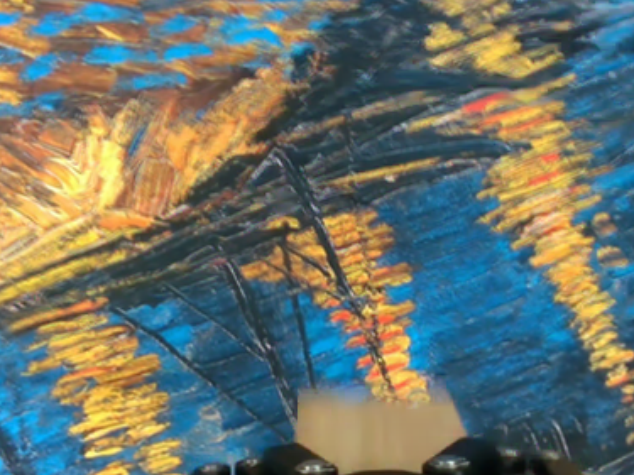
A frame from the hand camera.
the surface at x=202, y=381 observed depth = 411 mm
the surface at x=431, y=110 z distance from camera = 401 mm
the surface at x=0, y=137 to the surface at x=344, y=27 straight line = 183 mm
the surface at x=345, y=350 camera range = 409 mm
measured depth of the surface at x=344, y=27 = 399 mm
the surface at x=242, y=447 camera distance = 413 mm
